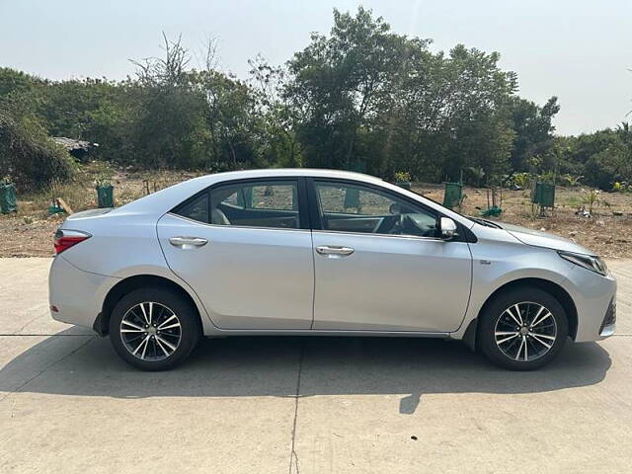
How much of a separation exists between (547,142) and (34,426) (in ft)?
151

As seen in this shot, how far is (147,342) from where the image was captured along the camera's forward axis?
4199mm

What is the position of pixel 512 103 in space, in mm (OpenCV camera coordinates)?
(11975, -8175, 30422)

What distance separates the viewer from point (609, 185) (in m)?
35.4

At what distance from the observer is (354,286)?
13.4 ft

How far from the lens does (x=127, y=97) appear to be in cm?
3017

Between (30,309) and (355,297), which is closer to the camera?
(355,297)

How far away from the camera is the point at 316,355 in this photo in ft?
15.1

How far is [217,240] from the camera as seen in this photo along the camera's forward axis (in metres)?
4.11

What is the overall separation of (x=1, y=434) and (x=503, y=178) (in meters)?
29.6

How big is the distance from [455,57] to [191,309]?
28.6 m

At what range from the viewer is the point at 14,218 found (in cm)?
1350

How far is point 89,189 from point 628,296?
1814 cm

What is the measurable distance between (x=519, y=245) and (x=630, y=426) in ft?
4.99

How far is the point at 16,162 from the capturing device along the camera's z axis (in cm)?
1809

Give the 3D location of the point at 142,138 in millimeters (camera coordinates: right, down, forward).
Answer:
(-10468, -5935, 30078)

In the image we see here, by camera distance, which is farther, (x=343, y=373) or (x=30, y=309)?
(x=30, y=309)

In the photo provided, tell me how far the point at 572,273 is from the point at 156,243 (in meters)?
3.48

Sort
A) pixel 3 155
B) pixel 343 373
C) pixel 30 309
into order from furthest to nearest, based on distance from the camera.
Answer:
pixel 3 155 > pixel 30 309 > pixel 343 373

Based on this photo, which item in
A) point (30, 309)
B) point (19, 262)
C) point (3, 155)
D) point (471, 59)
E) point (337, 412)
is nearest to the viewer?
point (337, 412)

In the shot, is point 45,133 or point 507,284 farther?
point 45,133

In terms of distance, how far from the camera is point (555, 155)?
31516mm

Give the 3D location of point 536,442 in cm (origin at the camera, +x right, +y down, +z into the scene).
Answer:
(142, 133, 321)
